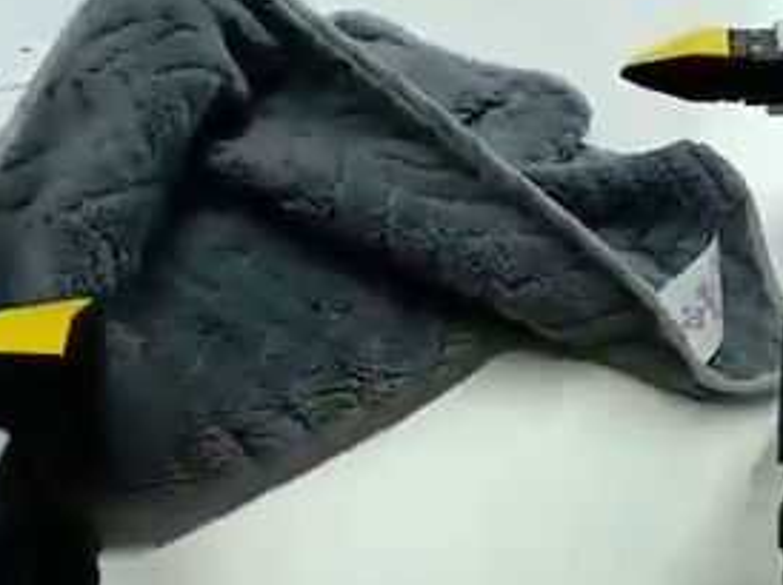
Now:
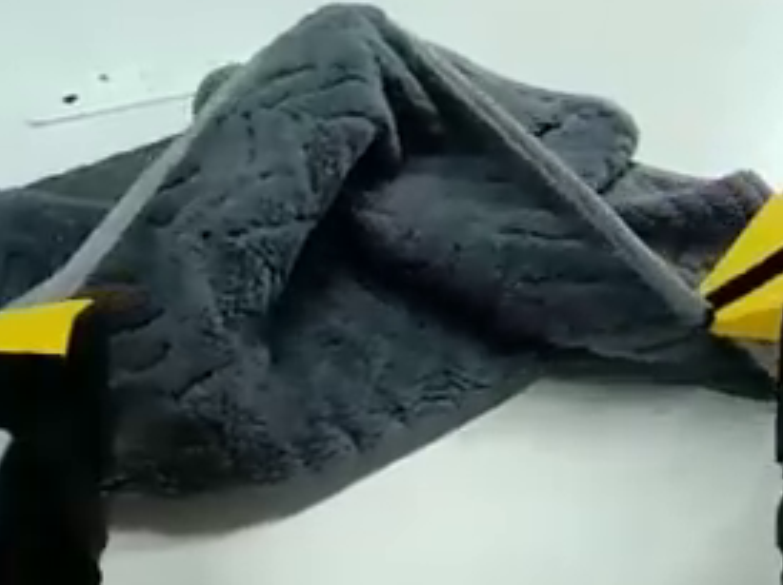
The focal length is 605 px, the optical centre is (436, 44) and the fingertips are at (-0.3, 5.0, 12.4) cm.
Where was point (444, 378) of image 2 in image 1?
[342, 368]
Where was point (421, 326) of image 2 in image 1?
[314, 309]
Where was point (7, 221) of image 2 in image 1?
out of view
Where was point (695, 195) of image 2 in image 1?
[623, 167]
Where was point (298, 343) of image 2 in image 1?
[171, 330]
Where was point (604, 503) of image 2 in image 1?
[566, 497]
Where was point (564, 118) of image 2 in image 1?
[509, 95]
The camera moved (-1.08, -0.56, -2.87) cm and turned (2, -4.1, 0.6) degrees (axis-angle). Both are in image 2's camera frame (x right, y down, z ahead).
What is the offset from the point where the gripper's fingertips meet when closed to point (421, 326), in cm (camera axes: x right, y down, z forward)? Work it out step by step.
Same point in image 1: (314, 309)
Lens distortion: too large to triangulate
Depth ~ 18.3 cm
Right of the camera ~ -0.5 cm
Down from the camera ~ 9.3 cm
From the fingertips = (right, down, depth) - fingertips = (-0.5, 9.3, 18.3) - (-0.3, 5.0, 12.4) = (-0.2, 4.3, 5.9) cm
Between the fingers? no
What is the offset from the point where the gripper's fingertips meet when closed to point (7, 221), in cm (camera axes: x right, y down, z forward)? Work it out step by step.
Same point in image 1: out of view, so can't triangulate
Depth ~ 17.6 cm
Right of the camera ~ -16.0 cm
Down from the camera ~ 6.6 cm
From the fingertips = (right, down, depth) - fingertips = (-16.0, 6.6, 17.6) - (-0.3, 5.0, 12.4) = (-15.7, 1.6, 5.2) cm
Between the fingers? no
